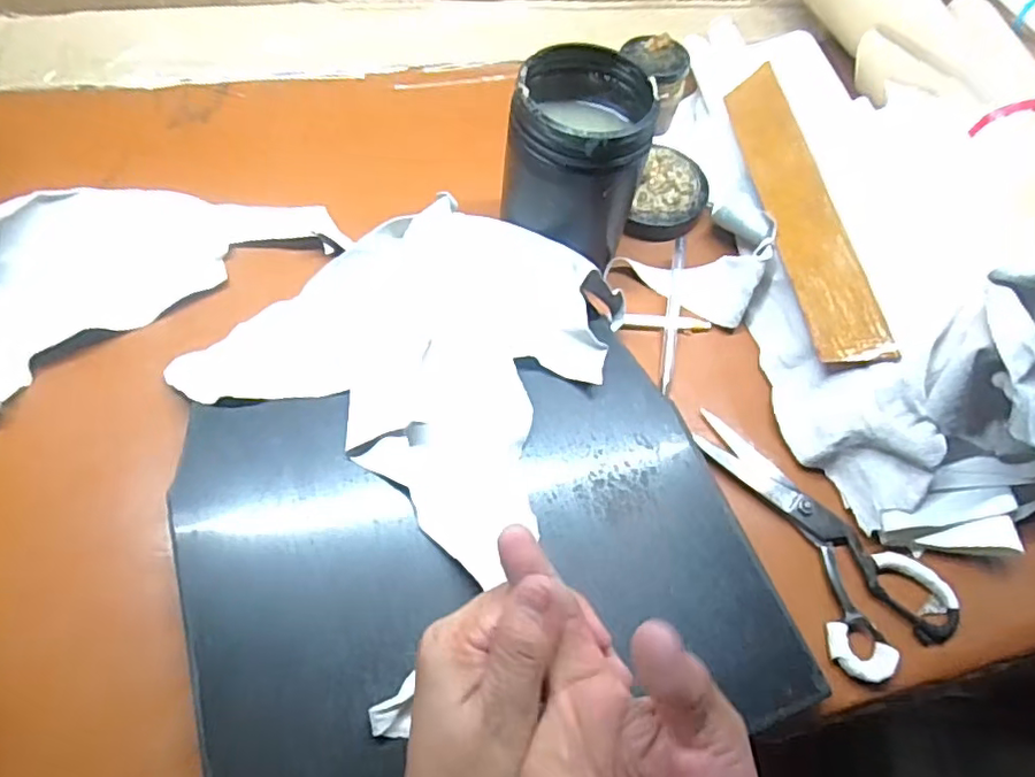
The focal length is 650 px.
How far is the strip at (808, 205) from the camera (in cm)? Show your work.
Edges: (743, 81), (862, 364)
Real size across the line of sight ≈ 22.0 cm
Size in the image = √((862 - 743)² + (364 - 81)²) = 307 px
Depth = focal length · real size / size in the image = 650 · 22.0 / 307 = 46.6 cm
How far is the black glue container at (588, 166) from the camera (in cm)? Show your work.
Edges: (605, 47), (544, 236)
Real size across the line of sight ≈ 13.9 cm
Size in the image = √((605 - 544)² + (236 - 47)²) = 199 px
Depth = focal length · real size / size in the image = 650 · 13.9 / 199 = 45.4 cm
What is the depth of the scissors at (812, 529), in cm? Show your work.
Edges: (693, 434), (959, 624)
Real size across the line of sight ≈ 21.4 cm
Size in the image = √((959 - 693)² + (624 - 434)²) = 327 px
Depth = focal length · real size / size in the image = 650 · 21.4 / 327 = 42.5 cm
